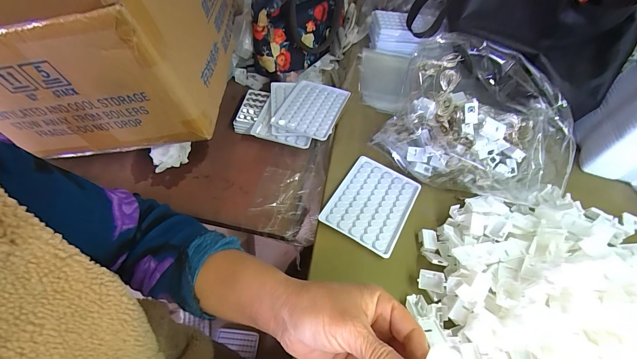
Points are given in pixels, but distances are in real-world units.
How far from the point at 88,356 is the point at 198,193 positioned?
23.5 centimetres

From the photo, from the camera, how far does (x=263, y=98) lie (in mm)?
527

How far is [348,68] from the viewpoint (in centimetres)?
59.9

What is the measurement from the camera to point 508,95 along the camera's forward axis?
1.229ft

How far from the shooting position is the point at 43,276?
0.623 feet

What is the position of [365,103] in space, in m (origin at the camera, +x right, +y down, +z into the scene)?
(0.081, -0.133, 0.523)

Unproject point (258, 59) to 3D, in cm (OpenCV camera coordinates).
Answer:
(-10.5, -20.9, 52.6)

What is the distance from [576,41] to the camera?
1.738 ft

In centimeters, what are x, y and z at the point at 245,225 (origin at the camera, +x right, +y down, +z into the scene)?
(-9.8, 6.2, 40.4)

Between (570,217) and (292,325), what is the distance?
1.162ft

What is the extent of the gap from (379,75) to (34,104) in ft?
1.650

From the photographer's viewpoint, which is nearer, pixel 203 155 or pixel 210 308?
pixel 210 308

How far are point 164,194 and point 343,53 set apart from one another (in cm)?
44.5

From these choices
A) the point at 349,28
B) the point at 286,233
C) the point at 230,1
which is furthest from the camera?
the point at 349,28

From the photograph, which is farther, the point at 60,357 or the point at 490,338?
the point at 490,338

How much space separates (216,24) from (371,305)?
425 mm

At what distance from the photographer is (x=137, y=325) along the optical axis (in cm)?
25.4

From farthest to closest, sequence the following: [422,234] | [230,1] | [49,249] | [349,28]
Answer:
[349,28] > [230,1] > [422,234] > [49,249]

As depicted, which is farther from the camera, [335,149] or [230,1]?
[230,1]

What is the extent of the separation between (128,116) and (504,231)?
456 mm

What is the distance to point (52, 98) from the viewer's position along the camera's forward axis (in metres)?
0.331

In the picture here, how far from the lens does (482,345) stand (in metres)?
0.277

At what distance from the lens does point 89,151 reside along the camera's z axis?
0.409 m
